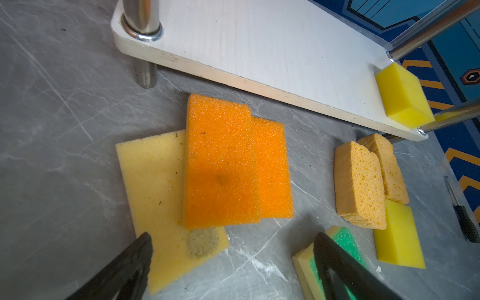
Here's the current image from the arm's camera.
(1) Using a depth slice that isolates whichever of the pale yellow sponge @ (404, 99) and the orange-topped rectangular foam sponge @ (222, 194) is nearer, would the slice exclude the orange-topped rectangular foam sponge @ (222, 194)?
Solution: no
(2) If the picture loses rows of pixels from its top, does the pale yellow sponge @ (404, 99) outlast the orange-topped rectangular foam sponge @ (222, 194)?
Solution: no
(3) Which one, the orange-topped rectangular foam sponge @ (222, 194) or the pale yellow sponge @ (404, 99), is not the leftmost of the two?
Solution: the pale yellow sponge
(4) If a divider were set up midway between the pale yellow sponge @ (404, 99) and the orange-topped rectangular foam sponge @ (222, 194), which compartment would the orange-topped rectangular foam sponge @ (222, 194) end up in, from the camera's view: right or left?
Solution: left
